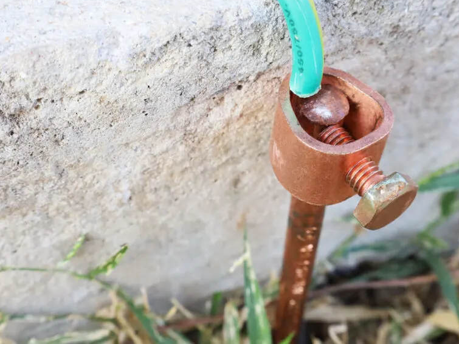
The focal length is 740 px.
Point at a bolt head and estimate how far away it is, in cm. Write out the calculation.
Position in the image: (385, 200)
Opposite edges: (358, 221), (411, 180)
Apparent span = sqrt((411 - 358)^2 + (221 - 180)^2) = 67 px
Physical span ≈ 1.4 cm
Distance = focal length * physical span / apparent span = 740 * 1.4 / 67 = 15.5 cm
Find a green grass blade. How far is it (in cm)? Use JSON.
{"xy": [446, 285], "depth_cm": 25.0}
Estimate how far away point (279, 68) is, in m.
0.174
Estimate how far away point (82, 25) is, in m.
0.160
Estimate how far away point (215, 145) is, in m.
0.188
